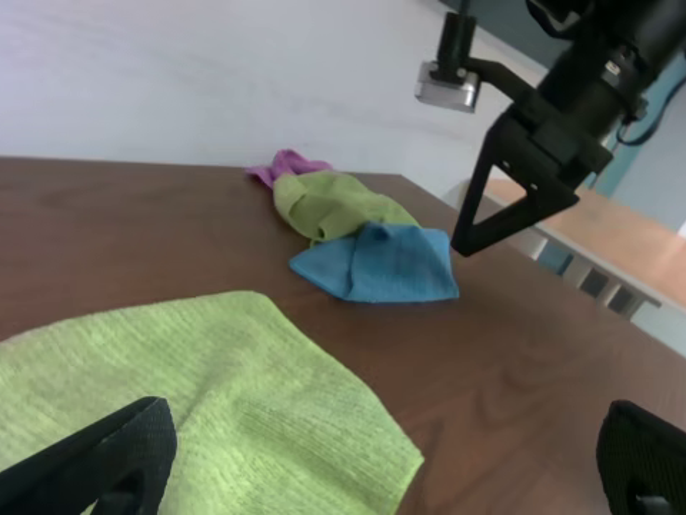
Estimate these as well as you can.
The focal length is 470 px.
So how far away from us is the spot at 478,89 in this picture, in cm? 29.4 cm.
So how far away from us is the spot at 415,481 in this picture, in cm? 35.8 cm.
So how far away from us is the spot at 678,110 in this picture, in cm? 198.4 cm.
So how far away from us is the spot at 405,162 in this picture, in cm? 111.8 cm.
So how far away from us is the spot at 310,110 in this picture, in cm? 84.0 cm.
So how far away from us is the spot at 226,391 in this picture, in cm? 36.5 cm.
